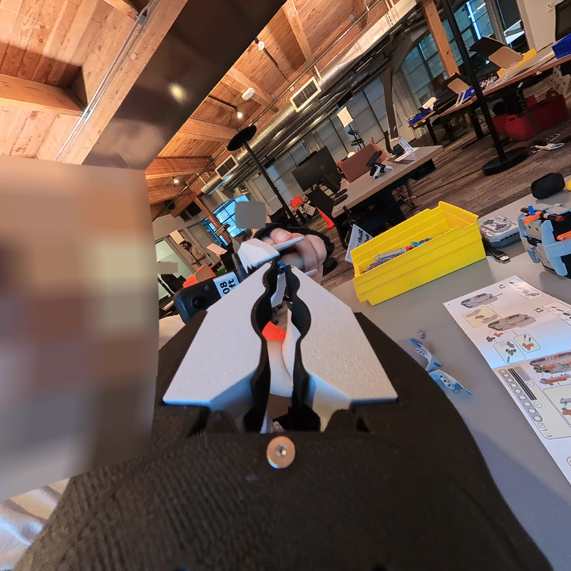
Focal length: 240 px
the depth at the surface at [464, 492]? Give it in inches. Format: JSON
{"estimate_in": 1.8}
what is distance of the surface at [511, 100] to the camera
Give it in inches. Format: JSON
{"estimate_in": 108.9}
Distance between the surface at [232, 262] and the surface at [382, 455] please
Give it in inches. Format: JSON
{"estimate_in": 106.4}
